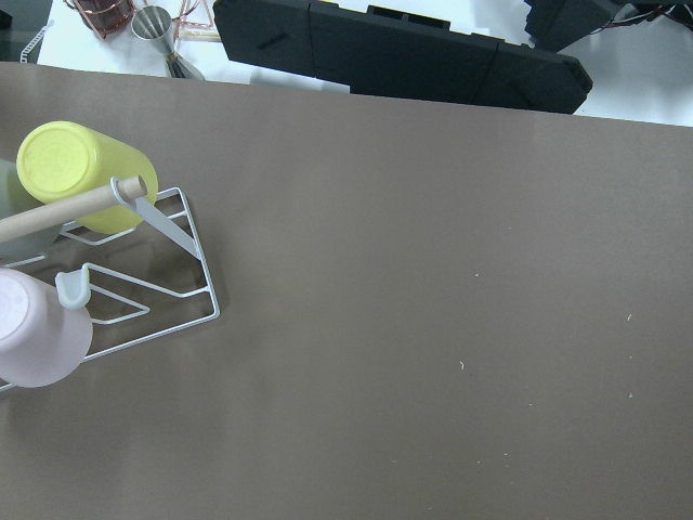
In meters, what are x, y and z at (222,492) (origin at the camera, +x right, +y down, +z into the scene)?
(-0.108, 0.200, 0.438)

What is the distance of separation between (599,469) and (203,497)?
1.145ft

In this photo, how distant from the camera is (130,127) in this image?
1.666 ft

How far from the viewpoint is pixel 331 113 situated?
51.2 centimetres

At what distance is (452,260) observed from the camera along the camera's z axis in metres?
0.48

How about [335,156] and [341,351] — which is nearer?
[341,351]

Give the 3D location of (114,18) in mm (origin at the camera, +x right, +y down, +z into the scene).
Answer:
(-284, -298, 612)

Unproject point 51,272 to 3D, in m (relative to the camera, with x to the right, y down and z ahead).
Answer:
(-0.280, 0.009, 0.476)

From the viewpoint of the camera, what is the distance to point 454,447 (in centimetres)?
44.8

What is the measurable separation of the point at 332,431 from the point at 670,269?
35.5 centimetres

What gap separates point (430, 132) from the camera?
508mm

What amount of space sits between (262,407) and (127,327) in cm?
14.6

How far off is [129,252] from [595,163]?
46.5cm

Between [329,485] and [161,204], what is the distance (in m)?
0.30

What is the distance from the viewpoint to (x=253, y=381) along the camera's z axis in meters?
0.46

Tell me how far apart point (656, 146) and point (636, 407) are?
0.26 m

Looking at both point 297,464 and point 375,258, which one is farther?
point 375,258

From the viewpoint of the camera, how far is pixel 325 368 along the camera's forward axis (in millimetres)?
461

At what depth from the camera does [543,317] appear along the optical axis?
18.56 inches

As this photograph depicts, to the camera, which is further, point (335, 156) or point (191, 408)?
point (335, 156)

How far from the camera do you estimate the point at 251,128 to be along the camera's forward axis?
1.668 feet
